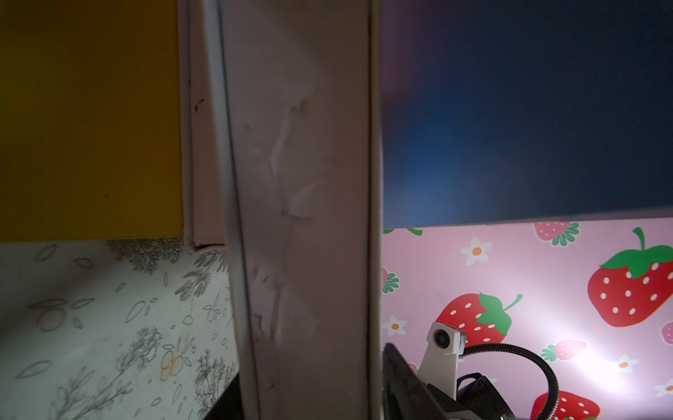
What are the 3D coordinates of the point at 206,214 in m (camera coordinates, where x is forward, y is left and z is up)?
(0.127, 0.065, 0.003)

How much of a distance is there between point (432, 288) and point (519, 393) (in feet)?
1.325

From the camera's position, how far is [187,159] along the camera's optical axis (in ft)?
0.419

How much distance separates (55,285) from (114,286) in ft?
0.070

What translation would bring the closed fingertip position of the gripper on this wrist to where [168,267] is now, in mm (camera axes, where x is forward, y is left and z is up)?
(38, 88, 26)

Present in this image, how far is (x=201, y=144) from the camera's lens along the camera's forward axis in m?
0.128

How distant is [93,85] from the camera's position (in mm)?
86

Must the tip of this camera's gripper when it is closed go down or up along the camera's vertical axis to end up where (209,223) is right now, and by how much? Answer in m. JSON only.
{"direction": "up", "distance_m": 0.050}

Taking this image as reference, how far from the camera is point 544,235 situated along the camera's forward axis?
0.480 m

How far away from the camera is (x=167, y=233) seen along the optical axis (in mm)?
117

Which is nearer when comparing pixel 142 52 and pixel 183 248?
pixel 142 52

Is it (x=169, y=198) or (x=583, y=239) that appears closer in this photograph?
(x=169, y=198)

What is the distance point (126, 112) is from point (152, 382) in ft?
0.397

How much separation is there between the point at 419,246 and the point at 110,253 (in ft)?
1.683

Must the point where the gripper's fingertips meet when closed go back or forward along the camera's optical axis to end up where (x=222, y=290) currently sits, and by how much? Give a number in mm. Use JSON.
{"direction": "forward", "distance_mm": 91}

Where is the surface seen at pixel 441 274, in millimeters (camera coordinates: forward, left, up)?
(534, -261, -114)

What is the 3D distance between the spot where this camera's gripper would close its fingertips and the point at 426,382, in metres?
0.289

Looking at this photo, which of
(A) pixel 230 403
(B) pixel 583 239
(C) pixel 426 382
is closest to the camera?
(A) pixel 230 403

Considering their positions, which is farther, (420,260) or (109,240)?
(420,260)

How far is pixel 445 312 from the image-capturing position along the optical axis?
565 millimetres

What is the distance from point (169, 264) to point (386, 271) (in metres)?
0.480

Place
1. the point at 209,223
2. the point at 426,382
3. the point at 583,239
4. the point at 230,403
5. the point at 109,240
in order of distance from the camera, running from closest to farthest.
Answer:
the point at 230,403 < the point at 109,240 < the point at 209,223 < the point at 426,382 < the point at 583,239

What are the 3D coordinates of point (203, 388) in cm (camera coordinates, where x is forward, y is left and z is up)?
(15.8, 8.3, -10.5)

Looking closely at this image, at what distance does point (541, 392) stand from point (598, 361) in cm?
15.1

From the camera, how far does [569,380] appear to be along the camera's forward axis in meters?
0.596

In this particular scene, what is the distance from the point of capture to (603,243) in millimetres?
472

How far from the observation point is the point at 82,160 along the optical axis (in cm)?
8.2
